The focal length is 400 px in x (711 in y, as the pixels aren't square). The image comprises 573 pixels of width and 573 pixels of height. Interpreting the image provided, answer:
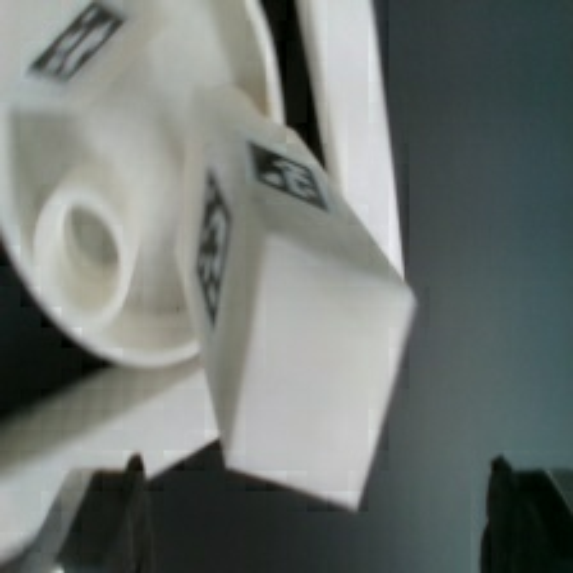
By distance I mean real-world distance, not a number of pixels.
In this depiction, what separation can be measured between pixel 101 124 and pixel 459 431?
205 millimetres

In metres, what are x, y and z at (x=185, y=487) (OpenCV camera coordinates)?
(-0.055, 0.060, 0.211)

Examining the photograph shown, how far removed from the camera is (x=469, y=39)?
0.184 meters

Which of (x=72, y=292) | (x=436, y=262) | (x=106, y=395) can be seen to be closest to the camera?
(x=72, y=292)

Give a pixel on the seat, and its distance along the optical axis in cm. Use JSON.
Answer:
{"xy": [103, 244], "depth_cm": 16.7}

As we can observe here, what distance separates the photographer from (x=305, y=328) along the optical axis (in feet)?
0.288

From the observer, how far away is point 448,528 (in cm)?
25.2

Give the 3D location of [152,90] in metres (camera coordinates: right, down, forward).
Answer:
(-0.054, -0.042, 0.157)

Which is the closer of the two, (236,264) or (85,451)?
(236,264)

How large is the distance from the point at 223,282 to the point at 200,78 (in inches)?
2.97

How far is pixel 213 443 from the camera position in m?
0.208

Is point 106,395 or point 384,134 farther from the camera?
point 106,395

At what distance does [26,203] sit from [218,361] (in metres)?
0.091

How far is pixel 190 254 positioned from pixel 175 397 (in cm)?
5.0

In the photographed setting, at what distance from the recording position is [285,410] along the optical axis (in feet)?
0.301

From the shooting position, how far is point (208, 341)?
0.109m

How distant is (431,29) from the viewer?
0.179m

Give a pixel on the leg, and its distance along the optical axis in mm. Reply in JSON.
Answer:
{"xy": [303, 321], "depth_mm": 87}

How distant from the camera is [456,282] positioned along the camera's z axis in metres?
0.212
